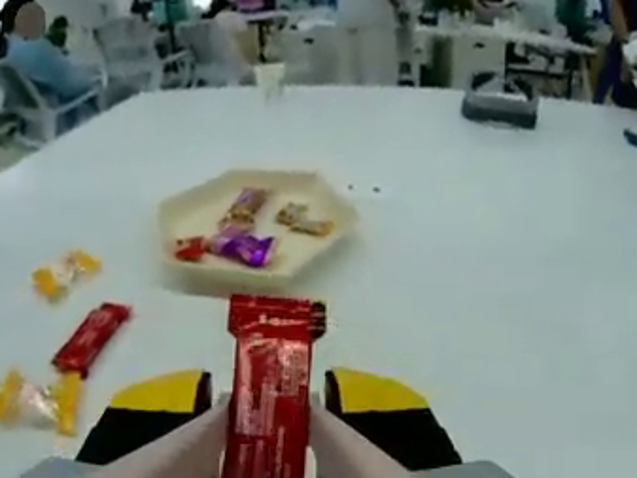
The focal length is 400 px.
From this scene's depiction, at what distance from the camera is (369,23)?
203.0 cm

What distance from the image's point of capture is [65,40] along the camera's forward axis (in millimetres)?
3010

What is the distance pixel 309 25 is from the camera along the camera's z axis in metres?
2.54

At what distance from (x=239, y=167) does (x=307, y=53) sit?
2.20m

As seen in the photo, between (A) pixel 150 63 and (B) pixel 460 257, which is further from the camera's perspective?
(A) pixel 150 63

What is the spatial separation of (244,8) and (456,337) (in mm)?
2944

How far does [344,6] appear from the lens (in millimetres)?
2028

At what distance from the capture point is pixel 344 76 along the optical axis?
229.5 centimetres

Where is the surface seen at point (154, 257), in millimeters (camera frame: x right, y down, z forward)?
(-173, 23, 401)

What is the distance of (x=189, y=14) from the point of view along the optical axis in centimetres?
335.6

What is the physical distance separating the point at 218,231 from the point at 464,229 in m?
0.27

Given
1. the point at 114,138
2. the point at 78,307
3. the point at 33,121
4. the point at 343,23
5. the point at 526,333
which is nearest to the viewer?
the point at 526,333

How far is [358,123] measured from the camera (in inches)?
29.03

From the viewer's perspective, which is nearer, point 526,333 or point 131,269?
point 526,333

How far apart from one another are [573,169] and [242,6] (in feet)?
9.00

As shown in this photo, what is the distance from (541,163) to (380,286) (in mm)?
402

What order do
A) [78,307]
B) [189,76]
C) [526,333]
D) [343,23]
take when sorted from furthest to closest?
[189,76] → [343,23] → [78,307] → [526,333]

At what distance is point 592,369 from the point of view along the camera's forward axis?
25.8cm

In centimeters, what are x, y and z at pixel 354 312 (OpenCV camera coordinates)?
(3.1, 6.3, 33.6)

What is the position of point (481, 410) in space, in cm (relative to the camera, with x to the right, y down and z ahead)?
(11.6, 12.3, 24.7)

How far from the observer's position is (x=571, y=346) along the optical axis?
281 millimetres

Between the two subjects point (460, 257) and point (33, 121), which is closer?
point (460, 257)

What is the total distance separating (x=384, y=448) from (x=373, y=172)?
502 mm
